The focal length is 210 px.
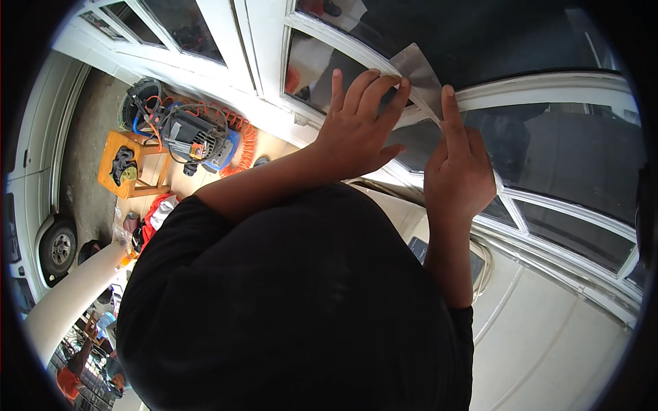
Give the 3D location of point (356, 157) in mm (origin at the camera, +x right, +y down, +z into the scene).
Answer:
(33, -71, 256)

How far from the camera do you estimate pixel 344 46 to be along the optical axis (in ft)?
0.624

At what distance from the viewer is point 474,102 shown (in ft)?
0.543

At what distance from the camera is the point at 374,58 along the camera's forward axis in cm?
19.7

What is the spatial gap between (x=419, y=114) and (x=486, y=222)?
0.514 metres

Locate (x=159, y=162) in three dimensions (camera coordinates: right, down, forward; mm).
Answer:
(-1103, -337, 1005)

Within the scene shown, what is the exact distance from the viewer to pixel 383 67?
205 millimetres

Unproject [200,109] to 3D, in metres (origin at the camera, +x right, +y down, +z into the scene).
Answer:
(-0.643, -0.522, 0.814)

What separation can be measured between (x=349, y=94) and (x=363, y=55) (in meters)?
0.055

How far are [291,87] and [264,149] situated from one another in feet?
1.352

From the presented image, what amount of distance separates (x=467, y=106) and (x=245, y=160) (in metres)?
1.215

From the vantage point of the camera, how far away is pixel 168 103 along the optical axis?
3.075 feet

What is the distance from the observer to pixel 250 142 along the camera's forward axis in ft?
3.743

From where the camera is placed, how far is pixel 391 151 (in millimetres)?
279

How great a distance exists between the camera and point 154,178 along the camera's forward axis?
1.001 m

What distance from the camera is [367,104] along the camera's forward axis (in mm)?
215

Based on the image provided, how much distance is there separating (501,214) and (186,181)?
1.578 m
